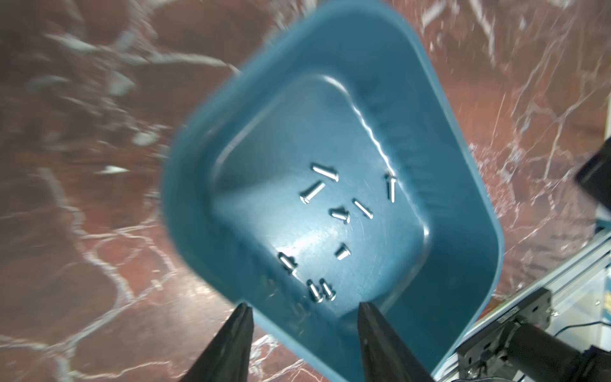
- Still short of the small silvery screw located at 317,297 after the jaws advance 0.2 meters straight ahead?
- nope
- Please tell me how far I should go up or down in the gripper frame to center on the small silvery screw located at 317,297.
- down by 8.2 centimeters
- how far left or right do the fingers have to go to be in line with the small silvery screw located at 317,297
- right by 1.1 centimeters
